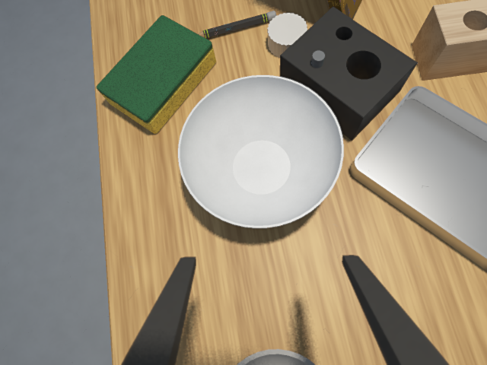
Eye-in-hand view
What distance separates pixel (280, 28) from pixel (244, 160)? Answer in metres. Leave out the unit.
0.128
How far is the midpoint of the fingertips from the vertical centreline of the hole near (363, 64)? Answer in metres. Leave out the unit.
0.175
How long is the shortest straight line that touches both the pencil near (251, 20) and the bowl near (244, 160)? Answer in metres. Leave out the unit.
0.092
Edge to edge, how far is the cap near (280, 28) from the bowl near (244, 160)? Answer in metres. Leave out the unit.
0.056
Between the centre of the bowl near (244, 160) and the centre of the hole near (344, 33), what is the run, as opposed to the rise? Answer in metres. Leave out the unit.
0.122
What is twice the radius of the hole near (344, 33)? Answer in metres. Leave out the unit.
0.014
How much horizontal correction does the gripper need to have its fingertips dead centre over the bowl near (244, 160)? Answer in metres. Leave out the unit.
0.089
